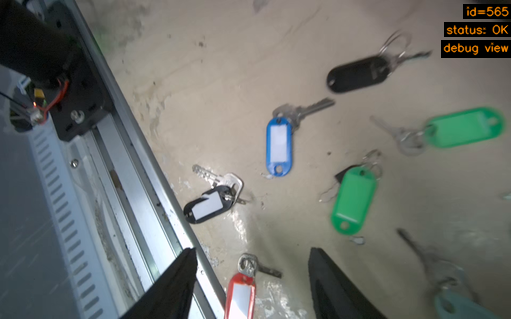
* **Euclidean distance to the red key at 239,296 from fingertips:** 7 cm
